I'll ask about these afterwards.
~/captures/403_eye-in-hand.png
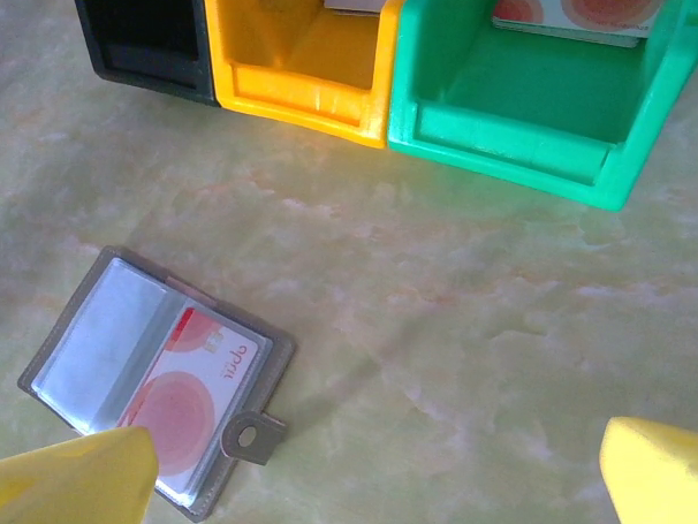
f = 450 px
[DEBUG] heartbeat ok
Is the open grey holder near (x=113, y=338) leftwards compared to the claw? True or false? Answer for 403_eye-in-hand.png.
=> true
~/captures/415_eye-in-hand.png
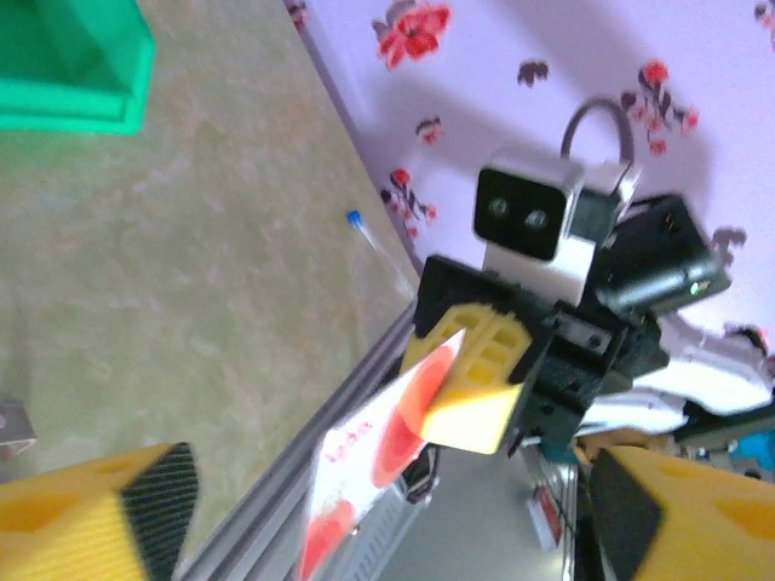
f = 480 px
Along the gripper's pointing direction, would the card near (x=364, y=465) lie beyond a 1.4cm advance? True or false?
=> true
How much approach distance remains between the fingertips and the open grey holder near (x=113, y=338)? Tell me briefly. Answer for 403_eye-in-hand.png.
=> 15.9cm forward.
